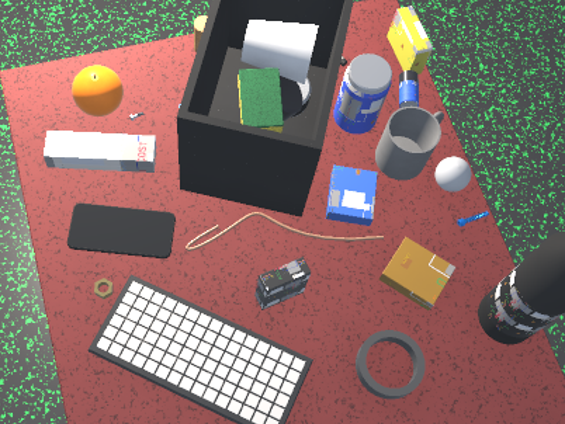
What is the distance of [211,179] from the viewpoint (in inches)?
46.36

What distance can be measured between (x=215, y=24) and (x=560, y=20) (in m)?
1.629

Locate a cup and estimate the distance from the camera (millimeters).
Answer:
(280, 47), 1157 millimeters

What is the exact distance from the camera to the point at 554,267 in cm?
96.6

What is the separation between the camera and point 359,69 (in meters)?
1.201

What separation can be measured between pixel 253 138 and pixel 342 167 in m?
0.246

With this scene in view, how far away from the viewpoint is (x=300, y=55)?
3.787ft

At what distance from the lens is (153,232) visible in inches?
46.79

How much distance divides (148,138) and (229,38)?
245mm

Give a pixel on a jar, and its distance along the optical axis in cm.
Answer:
[363, 93], 120.2 cm

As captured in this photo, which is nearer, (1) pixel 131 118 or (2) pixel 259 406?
(2) pixel 259 406

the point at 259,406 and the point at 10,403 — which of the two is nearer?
the point at 259,406

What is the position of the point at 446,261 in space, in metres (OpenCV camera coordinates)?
(0.251, 0.077, 1.196)

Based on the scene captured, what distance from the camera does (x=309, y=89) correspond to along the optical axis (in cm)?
129.4

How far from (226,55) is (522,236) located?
1.101m

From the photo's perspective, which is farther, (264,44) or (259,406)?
(264,44)

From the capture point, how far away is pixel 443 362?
1157 mm

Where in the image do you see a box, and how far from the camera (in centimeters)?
[409, 40], 131.7 centimeters

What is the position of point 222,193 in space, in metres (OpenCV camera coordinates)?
(-0.094, -0.030, 1.213)

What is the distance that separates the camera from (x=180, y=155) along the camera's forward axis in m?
1.129
